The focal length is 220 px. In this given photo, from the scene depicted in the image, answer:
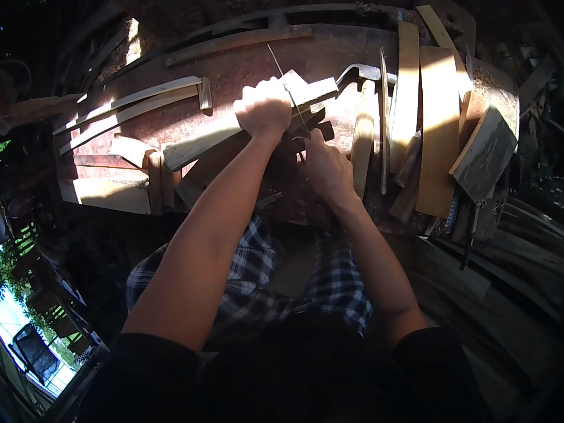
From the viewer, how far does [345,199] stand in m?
0.318

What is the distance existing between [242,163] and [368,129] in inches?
10.60

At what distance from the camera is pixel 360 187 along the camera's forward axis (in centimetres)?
42.5

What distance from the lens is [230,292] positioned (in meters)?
0.268

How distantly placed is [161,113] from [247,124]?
34.1 cm

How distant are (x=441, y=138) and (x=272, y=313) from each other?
0.470 m

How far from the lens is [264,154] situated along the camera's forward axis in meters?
0.310

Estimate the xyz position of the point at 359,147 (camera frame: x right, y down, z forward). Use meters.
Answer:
(0.154, -0.126, 0.398)

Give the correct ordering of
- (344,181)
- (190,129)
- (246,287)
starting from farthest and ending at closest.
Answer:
(190,129) → (344,181) → (246,287)

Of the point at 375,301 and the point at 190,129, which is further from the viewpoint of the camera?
the point at 190,129

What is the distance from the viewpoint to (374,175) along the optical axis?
443 mm

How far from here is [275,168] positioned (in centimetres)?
49.8

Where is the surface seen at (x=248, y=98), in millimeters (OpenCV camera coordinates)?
(-57, -201, 344)

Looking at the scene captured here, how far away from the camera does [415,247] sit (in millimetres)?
1103

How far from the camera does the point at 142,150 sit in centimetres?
51.7

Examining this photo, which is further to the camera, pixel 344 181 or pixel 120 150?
pixel 120 150

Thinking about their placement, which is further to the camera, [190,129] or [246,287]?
[190,129]

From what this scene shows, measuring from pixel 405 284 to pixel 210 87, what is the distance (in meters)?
0.567

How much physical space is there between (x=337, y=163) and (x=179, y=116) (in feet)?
1.429

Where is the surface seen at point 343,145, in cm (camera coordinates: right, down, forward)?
(13.4, -14.2, 44.0)

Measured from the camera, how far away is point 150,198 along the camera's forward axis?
1.788ft

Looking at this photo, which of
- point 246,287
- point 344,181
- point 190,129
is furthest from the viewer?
point 190,129

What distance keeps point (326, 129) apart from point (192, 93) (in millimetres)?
340
